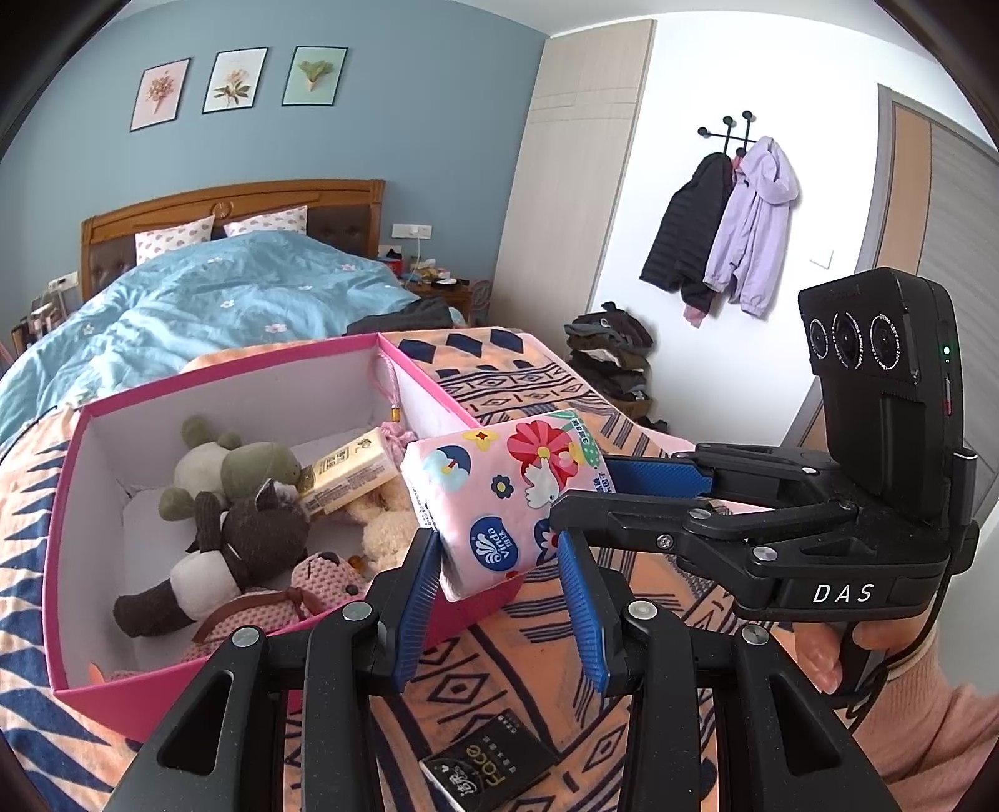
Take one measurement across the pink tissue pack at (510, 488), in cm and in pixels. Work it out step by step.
Physical size: about 5.1 cm
Edge pixels: (488, 426), (538, 566)
Size in pixels = sqrt((538 - 488)^2 + (566 - 426)^2) = 149 px
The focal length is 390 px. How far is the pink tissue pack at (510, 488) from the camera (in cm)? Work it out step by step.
Depth = focal length * physical size / size in pixels = 390 * 5.1 / 149 = 13.3 cm
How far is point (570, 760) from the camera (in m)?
0.172
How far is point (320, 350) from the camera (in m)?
0.301
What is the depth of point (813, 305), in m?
0.117
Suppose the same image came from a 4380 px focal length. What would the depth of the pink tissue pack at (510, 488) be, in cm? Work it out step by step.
Depth = focal length * physical size / size in pixels = 4380 * 5.1 / 149 = 149.9 cm
